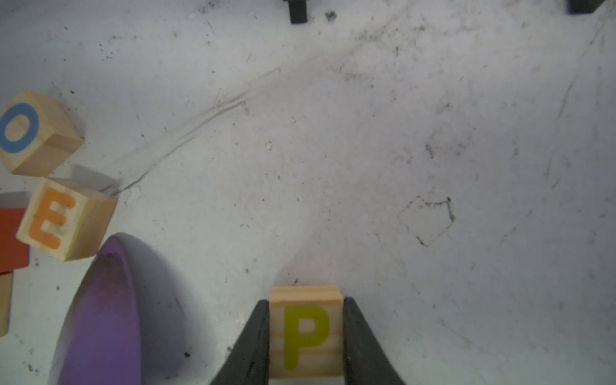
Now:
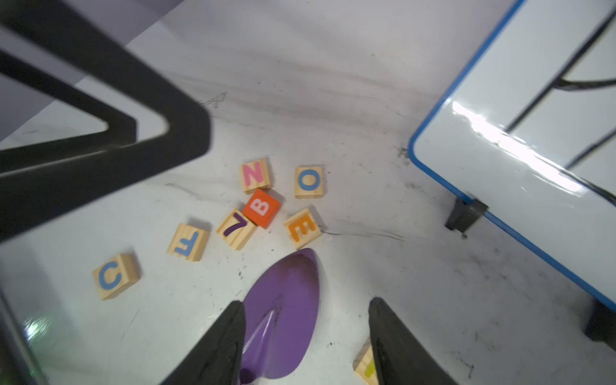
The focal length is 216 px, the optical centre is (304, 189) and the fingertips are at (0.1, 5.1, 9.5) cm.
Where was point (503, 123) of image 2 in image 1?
out of view
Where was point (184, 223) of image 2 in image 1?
out of view
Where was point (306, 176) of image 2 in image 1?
[9, 125]
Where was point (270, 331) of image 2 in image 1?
out of view
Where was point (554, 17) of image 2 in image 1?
out of view
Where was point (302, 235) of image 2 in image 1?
[60, 228]
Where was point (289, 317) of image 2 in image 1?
out of view
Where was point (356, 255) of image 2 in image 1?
[189, 183]
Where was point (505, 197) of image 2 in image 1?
out of view
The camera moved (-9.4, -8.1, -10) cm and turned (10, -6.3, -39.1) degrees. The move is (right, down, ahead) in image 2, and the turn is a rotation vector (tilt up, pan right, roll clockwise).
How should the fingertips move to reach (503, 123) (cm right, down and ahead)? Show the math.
Same point in image 1: out of view, so can't triangulate
Depth ≈ 19.1 cm
Right of the camera ≈ 17.7 cm
Down from the camera ≈ -5.4 cm
From the fingertips = (right, down, depth) − fingertips = (17.7, -5.4, 19.1) − (0.1, 5.1, 9.5) = (17.6, -10.5, 9.6) cm
Between the fingers? no
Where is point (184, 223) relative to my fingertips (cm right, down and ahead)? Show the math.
Same point in image 1: out of view, so can't triangulate
Depth ≈ 23.9 cm
Right of the camera ≈ -13.3 cm
Down from the camera ≈ 3.5 cm
From the fingertips = (right, down, depth) − fingertips = (-13.3, 3.5, 23.9) − (0.1, 5.1, 9.5) = (-13.4, -1.6, 14.4) cm
Between the fingers? no
